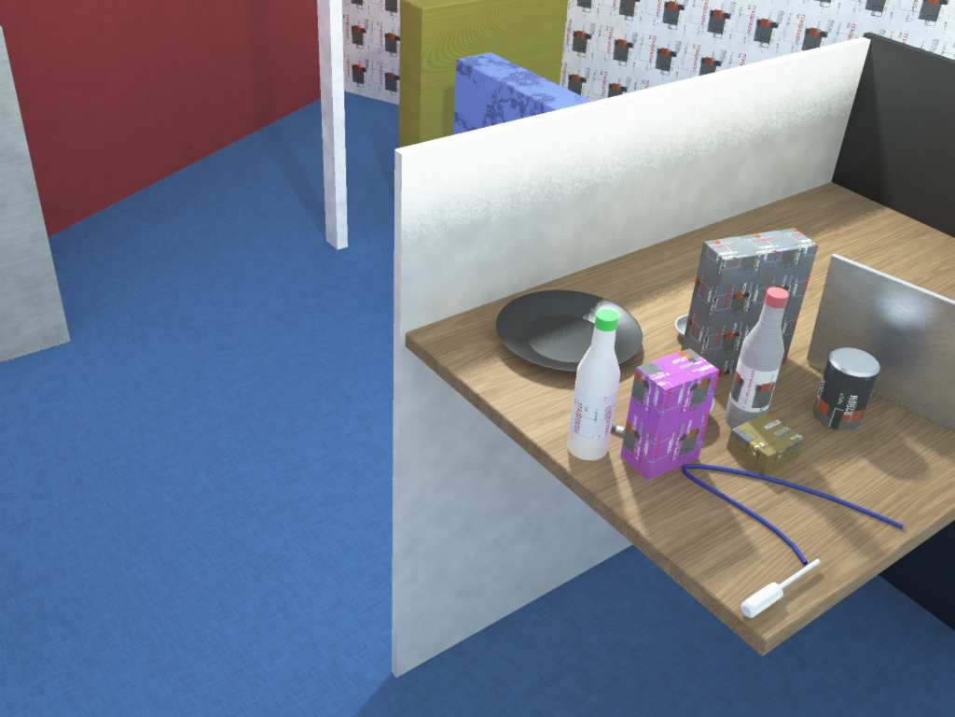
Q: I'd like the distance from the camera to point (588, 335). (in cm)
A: 171 cm.
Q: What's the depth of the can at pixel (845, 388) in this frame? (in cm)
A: 149 cm.
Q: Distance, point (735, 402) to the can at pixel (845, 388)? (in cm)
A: 16 cm.
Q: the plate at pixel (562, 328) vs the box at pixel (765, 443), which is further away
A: The plate.
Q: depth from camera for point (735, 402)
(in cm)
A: 150 cm.
